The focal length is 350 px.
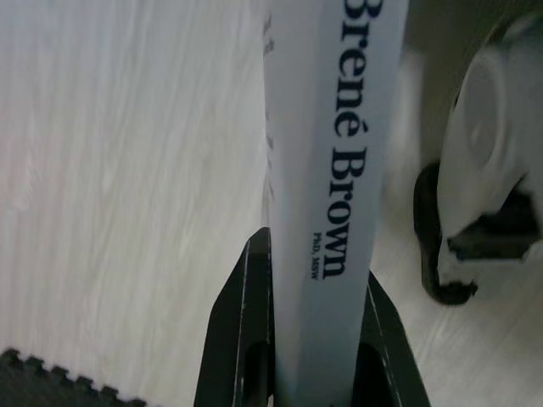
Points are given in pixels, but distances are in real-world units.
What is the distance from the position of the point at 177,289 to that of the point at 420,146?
0.428m

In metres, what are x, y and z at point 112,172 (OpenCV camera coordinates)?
(-0.250, -0.047, 0.529)

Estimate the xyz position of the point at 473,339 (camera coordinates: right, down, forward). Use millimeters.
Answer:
(287, 198, 499)

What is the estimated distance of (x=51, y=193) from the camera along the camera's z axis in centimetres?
55.6

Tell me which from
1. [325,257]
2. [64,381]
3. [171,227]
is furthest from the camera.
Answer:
[64,381]

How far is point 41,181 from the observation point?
553mm

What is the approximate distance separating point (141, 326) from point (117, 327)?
0.047 m

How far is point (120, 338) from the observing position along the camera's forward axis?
61.1cm

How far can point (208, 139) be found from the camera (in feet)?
1.643

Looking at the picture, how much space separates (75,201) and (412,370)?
600mm

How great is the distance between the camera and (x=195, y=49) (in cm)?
47.2

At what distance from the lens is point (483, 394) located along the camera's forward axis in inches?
20.27

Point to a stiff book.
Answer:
(334, 127)

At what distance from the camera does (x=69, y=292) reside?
605mm

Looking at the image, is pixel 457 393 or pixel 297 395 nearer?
pixel 297 395

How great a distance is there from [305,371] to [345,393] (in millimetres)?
11

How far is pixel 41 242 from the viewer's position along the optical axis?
1.923ft

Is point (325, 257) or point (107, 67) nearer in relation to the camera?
point (325, 257)
